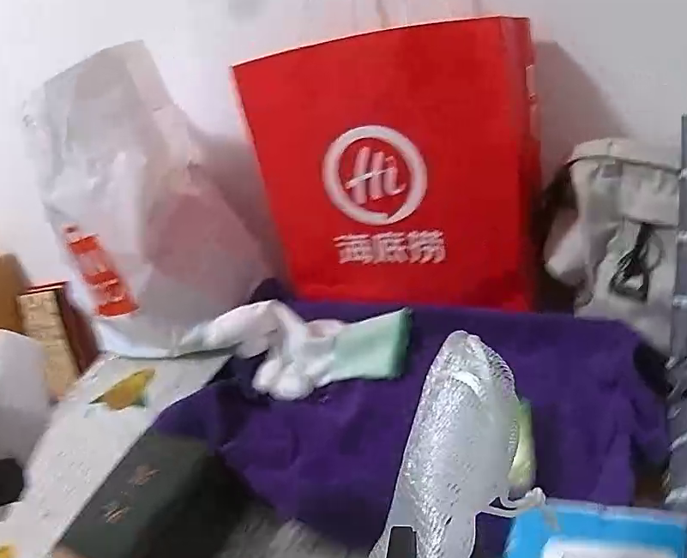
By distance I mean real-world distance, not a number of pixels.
Pixel (49, 177) to pixel (675, 146), how far? Roughly is fine. -> 21 inches.
For this image, determine the depth of pixel (675, 146). Roughly is fine. -> 13 inches.
Distance of pixel (89, 111) from camera < 9 inches? -> No.
